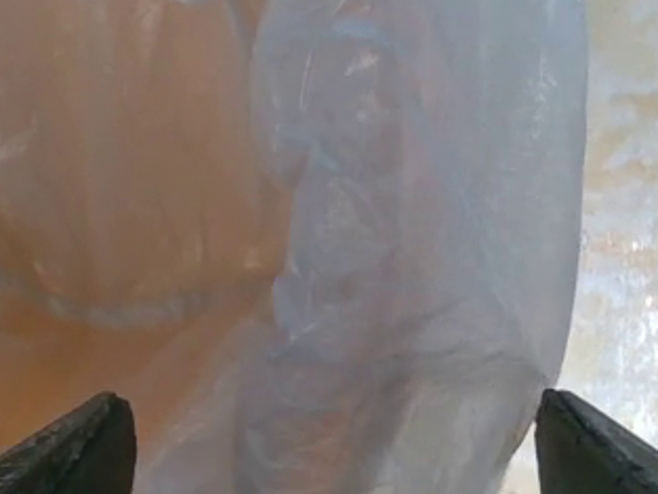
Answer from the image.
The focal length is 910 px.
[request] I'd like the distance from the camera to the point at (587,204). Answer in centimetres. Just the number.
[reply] 36.1
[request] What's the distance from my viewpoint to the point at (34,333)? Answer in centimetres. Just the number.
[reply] 32.9
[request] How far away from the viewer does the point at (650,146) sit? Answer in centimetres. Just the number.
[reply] 35.7
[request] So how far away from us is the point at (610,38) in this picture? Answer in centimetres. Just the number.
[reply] 35.8
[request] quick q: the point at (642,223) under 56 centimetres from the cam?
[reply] Yes.
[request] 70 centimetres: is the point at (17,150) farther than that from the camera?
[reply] No.
